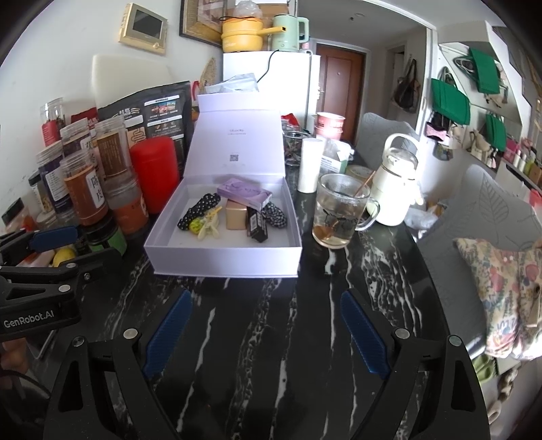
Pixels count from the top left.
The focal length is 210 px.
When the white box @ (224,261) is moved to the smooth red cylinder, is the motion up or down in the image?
Up
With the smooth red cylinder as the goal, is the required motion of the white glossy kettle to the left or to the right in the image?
Left
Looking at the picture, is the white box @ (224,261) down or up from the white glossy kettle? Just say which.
Down
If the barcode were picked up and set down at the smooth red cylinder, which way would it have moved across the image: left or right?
Left
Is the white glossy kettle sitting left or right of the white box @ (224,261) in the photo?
Right
